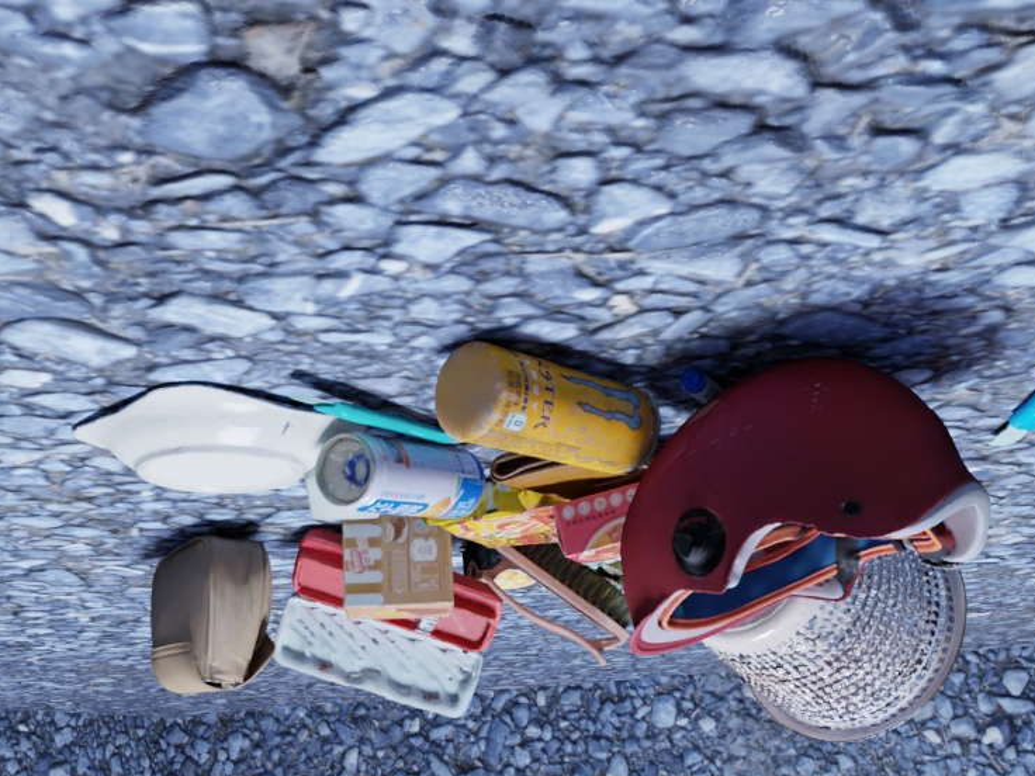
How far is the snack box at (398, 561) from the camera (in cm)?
114.5
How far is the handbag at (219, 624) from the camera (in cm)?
122.8
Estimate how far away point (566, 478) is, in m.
0.96
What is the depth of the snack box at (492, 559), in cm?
129.7
